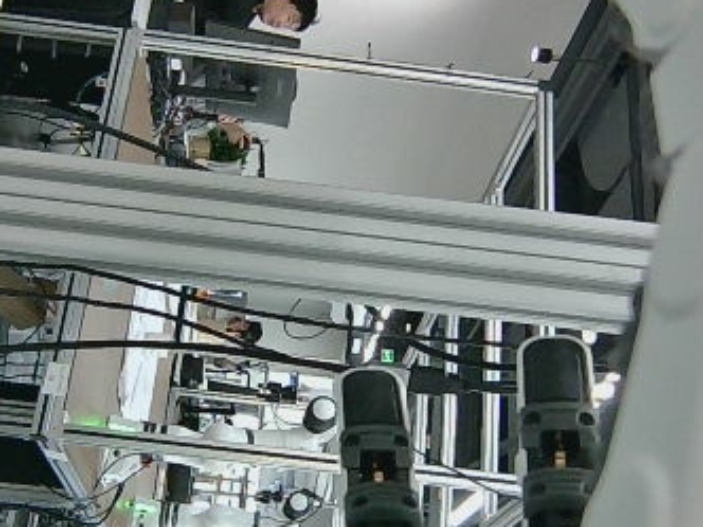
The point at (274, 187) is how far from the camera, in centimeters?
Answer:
57.1 cm
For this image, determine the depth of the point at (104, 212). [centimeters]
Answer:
55.8 cm
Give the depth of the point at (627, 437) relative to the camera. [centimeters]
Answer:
10.6 cm
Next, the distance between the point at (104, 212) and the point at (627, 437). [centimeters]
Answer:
48.6 cm
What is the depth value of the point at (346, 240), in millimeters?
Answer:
560 mm
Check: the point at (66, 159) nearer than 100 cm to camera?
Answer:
Yes
